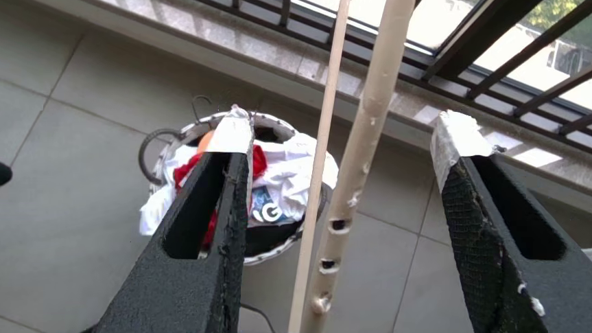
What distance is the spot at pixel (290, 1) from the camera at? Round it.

98 centimeters

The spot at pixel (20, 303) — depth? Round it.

127 centimeters

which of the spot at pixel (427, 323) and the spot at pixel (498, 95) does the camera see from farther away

the spot at pixel (427, 323)

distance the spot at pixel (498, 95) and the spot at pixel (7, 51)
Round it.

143 centimeters

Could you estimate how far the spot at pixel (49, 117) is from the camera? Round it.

135 centimeters

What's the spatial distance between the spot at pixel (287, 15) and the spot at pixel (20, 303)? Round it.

106 centimeters

